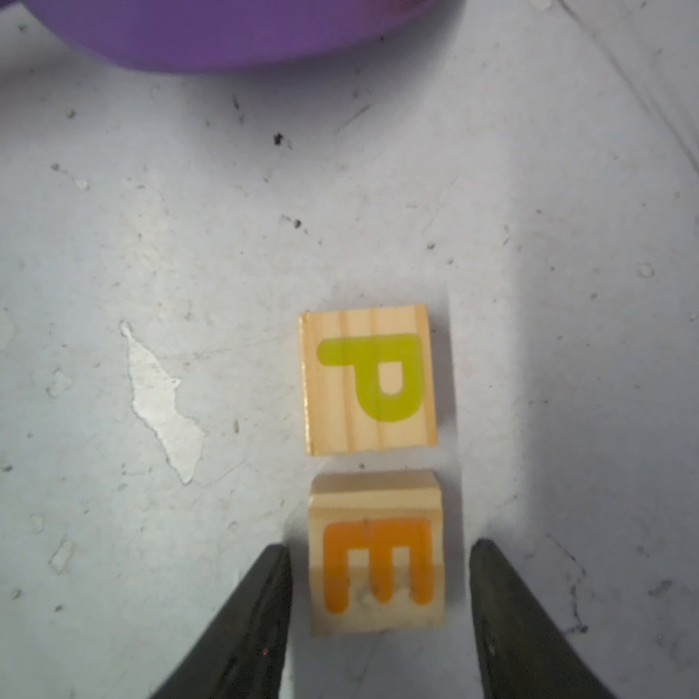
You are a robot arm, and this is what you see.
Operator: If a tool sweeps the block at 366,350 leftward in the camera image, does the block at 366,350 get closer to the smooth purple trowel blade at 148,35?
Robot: yes
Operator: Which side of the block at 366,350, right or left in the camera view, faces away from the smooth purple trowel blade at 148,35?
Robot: right
